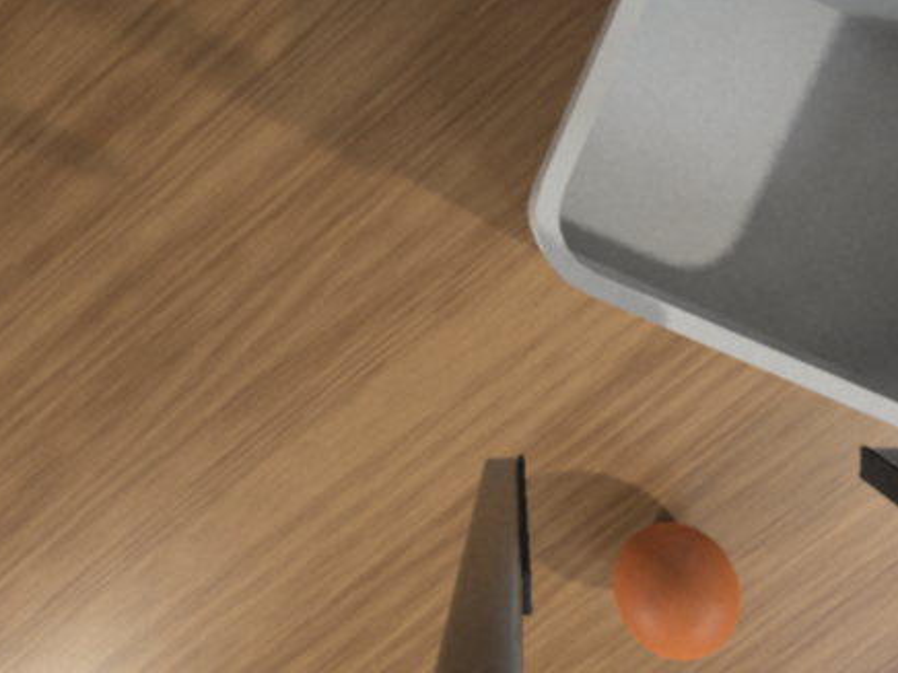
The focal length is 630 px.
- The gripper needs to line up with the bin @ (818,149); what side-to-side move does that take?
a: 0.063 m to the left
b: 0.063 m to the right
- b
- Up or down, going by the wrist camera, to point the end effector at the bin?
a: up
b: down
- a
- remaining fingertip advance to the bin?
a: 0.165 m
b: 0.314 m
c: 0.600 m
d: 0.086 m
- d
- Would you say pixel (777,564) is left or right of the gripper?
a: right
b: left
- a
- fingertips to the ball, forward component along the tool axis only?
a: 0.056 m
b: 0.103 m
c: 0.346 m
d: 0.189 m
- a
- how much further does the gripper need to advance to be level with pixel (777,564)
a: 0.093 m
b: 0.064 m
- a
